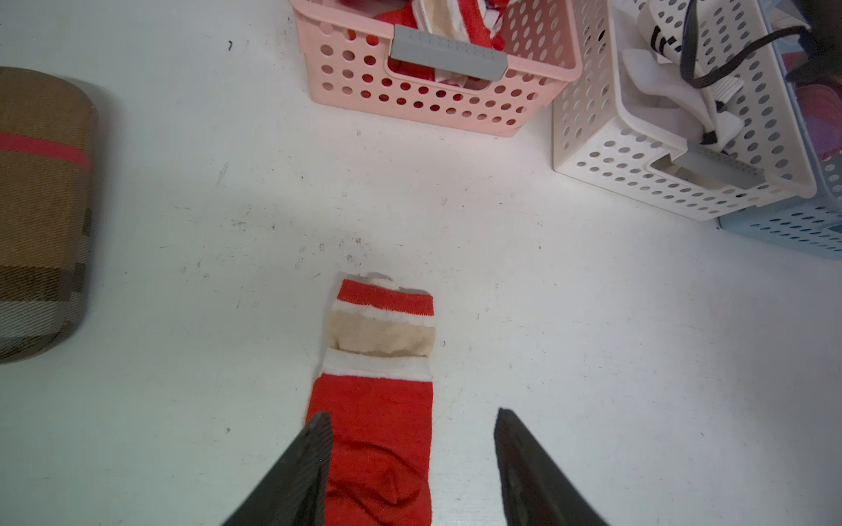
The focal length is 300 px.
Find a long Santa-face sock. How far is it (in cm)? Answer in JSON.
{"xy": [372, 388], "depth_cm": 19.7}
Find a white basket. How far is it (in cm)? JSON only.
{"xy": [606, 145], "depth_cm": 24.8}
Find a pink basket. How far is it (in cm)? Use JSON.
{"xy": [343, 40], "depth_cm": 19.2}
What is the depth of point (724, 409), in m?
0.271
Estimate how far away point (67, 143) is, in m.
0.172
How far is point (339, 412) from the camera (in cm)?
19.2
